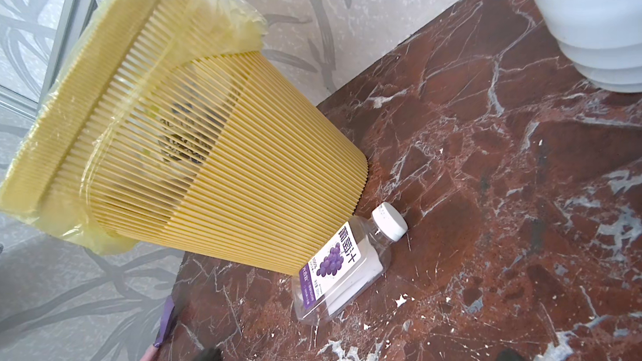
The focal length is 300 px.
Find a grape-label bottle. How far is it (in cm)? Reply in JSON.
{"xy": [351, 260], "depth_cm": 31.6}
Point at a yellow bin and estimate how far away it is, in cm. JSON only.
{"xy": [179, 149], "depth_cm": 25.5}
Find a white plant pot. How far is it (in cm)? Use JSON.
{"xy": [640, 32], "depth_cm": 17.9}
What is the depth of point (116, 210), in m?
0.246
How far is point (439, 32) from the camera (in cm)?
44.1
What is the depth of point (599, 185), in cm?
22.9
